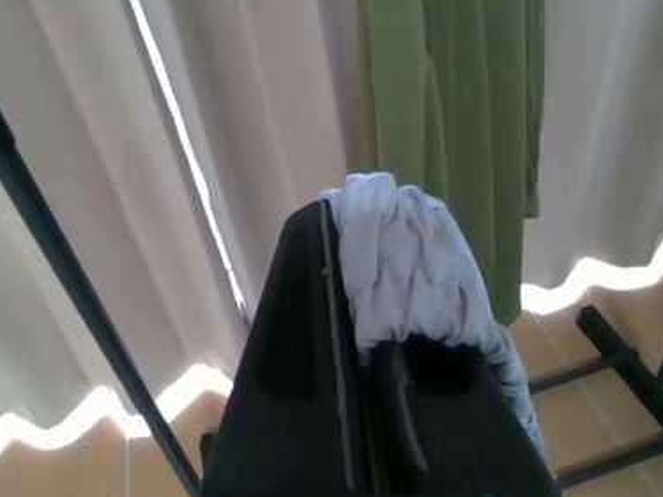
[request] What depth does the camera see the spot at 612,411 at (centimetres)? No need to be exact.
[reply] Looking through the camera, the spot at 612,411 is about 96 cm away.
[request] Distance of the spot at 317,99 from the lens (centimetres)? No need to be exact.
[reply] The spot at 317,99 is at a depth of 67 cm.
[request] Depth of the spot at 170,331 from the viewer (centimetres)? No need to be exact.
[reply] From the lens, the spot at 170,331 is about 87 cm away.
